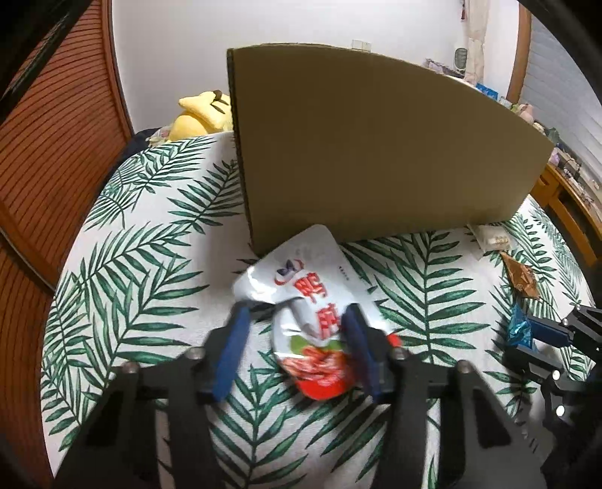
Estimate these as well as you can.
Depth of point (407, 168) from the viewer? About 11.4 cm
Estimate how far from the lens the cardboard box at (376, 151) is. About 10.2 cm
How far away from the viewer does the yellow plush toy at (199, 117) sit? About 62.6 cm
